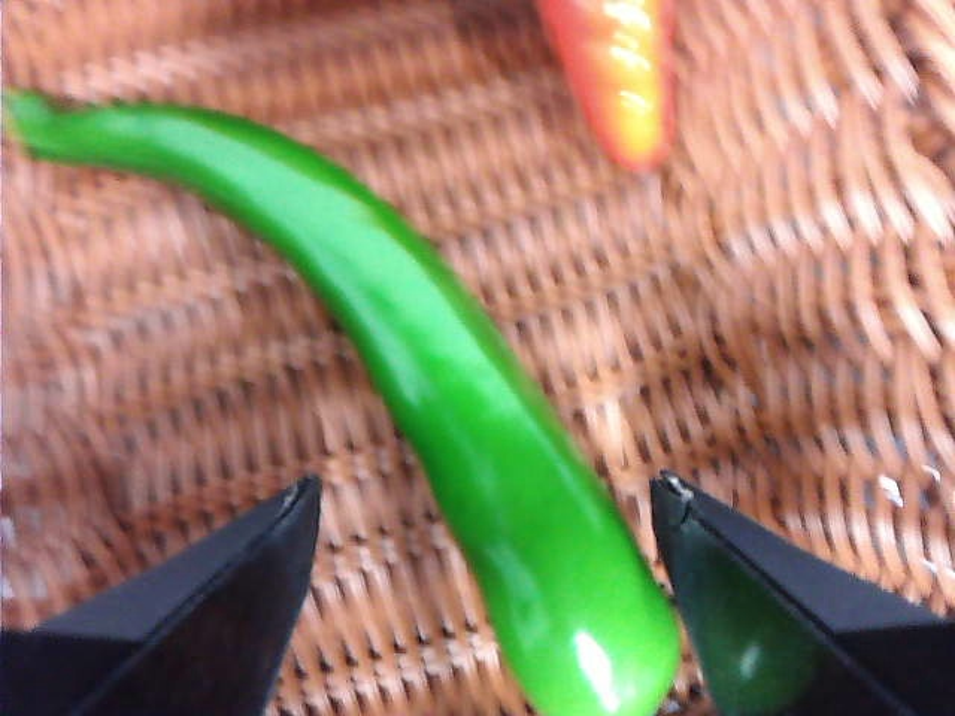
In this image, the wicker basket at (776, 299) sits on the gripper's right.
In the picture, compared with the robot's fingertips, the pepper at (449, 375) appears higher.
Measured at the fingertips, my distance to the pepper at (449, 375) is 3 centimeters.
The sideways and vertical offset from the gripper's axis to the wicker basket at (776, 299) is 6 centimeters right and 4 centimeters up.
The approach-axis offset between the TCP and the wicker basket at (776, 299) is 1 centimeter.
